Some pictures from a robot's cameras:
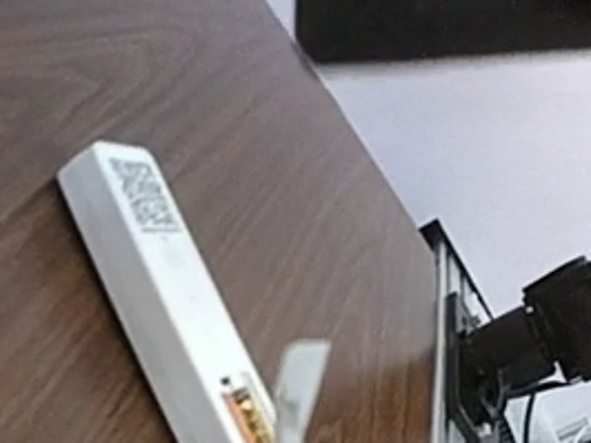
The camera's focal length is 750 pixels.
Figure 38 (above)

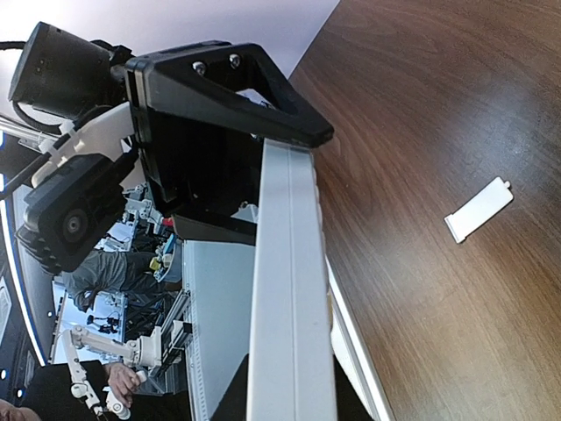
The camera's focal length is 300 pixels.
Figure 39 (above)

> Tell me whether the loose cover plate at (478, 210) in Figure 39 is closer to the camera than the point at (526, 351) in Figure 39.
No.
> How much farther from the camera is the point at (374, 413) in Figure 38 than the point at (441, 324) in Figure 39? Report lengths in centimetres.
16.9 centimetres.
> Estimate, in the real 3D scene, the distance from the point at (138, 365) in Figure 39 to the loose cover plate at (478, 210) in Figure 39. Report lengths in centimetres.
Approximately 106.1 centimetres.
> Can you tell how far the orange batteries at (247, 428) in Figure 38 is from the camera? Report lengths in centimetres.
Approximately 23.0 centimetres.
